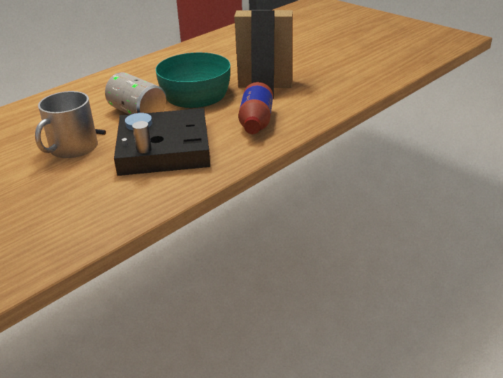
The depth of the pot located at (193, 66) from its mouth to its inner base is 6.1 cm.
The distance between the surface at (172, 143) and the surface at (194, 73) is 34.0 cm.
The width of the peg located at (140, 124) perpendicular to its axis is 2.6 cm.
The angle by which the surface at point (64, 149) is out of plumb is 0°.
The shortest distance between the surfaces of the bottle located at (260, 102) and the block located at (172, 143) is 6.1 cm.
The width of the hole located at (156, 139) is 2.5 cm.
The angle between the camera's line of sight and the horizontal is 34°.
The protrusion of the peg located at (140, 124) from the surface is 4.8 cm.
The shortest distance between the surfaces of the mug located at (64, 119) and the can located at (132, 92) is 7.9 cm.
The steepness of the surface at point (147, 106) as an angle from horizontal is 90°.
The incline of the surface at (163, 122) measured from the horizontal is 0°.
